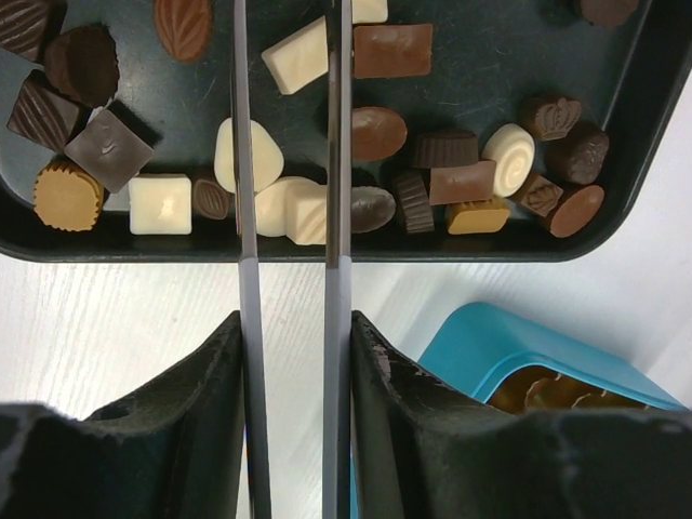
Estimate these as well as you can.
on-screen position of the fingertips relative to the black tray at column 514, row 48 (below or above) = below
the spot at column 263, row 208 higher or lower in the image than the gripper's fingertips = higher
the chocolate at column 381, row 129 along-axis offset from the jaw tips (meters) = 0.104
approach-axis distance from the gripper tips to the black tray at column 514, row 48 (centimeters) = 14.6
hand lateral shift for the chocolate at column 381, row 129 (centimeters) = right by 3.9
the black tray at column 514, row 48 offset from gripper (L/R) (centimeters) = right by 10.7
